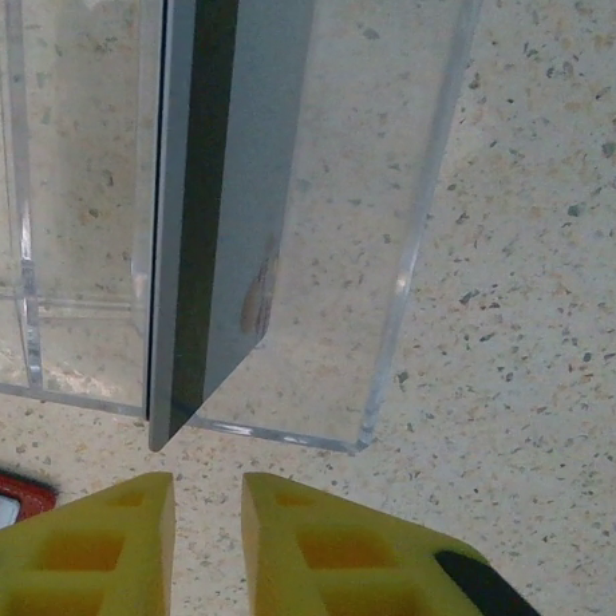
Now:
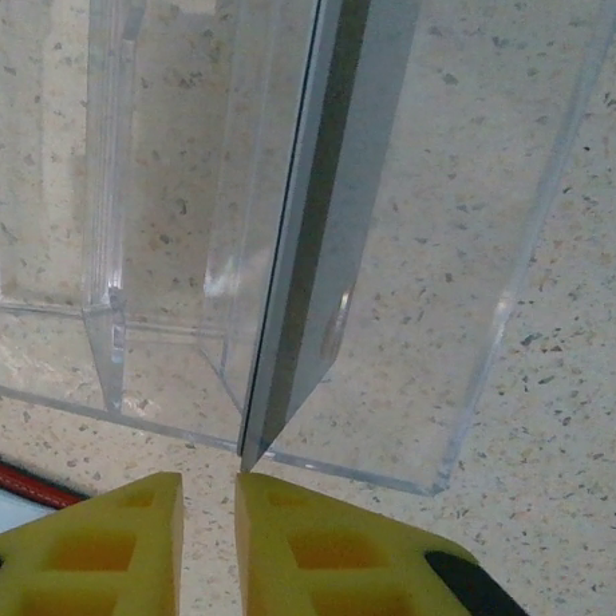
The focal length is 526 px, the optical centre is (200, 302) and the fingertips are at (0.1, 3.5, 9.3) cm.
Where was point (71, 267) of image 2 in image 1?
[1, 246]
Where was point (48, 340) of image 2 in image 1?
out of view
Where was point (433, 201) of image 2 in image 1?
[364, 160]
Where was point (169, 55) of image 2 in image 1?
[82, 20]
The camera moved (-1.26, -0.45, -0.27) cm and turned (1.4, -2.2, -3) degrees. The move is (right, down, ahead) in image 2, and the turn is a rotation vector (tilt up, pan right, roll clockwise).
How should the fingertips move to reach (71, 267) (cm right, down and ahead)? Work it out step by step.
Same point in image 1: (1, 246)
Lens distortion: small
Corrected for the turn = (1, 246) rotated by (-1.4, 2.2, 3) degrees = (27, 250)
Shift in x = 27 - 71 = -44 px
Pixels from centre = 27 - 200 = -173 px
Depth = (focal length × move right - pixels from centre × move ahead) / shift = (526 × (-1.26) - (-173) × (-0.27)) / (-44) = (-662.76 - 46.71) / (-44) = -709.47 / (-44) = 16.1 cm
Right of the camera = (x - centre x) × depth / focal length = (71 - 200) × 16.1 / 526 = -3.9 cm
Down from the camera = (y - centre y) × depth / focal length = (267 - 302) × 16.1 / 526 = -1.1 cm
Offset = (right, down, depth) - fingertips = (-3.9, -1.1, 16.1) - (0.1, 3.5, 9.3) = (-4.0, -4.6, 6.8) cm
If I closed now, would that point be between the fingertips? no
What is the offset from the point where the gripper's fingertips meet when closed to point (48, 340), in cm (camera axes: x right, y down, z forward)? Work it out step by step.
Same point in image 1: out of view, so can't triangulate
Depth ≈ 16.5 cm
Right of the camera = (x - centre x) × depth / focal length = (48 - 200) × 16.5 / 526 = -4.8 cm
Down from the camera = (y - centre y) × depth / focal length = (340 - 302) × 16.5 / 526 = 1.2 cm
Offset = (right, down, depth) - fingertips = (-4.8, 1.2, 16.5) - (0.1, 3.5, 9.3) = (-4.9, -2.3, 7.2) cm
If I closed now, would that point be between the fingertips? no
